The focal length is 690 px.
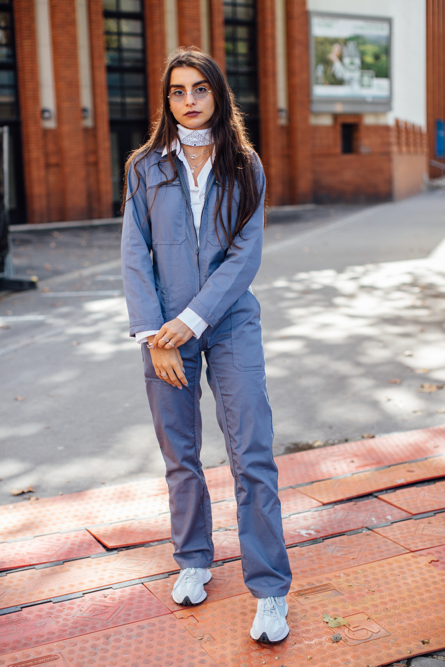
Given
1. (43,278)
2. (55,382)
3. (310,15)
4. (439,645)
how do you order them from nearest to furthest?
(439,645) → (55,382) → (43,278) → (310,15)

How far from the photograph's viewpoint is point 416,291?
9.53 m

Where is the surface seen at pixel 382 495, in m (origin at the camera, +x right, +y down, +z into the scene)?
(0.85, 0.85, 3.61)

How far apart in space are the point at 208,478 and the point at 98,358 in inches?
121

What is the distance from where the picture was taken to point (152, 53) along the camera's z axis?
23.0 m

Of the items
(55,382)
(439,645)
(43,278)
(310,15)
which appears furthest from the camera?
(310,15)

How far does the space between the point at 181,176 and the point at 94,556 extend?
1.77 metres

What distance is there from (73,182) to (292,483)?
65.4 ft

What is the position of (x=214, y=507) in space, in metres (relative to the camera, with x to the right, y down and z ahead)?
(-0.04, 0.91, 3.60)

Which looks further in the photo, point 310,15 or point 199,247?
point 310,15

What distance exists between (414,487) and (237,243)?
188 centimetres

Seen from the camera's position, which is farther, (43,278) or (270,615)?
(43,278)

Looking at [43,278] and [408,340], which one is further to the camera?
[43,278]

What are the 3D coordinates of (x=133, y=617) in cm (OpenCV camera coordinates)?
(-35, 111, 268)

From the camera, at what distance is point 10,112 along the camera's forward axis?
70.3 ft

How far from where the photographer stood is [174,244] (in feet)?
8.48

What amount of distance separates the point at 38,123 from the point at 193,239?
20576 millimetres

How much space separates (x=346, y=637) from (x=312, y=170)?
2674cm

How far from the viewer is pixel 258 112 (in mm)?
26234

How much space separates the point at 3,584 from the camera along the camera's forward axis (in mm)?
2959

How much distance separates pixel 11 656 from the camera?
246 centimetres

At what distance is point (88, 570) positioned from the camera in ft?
9.95

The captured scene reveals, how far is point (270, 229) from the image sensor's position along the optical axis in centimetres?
1983
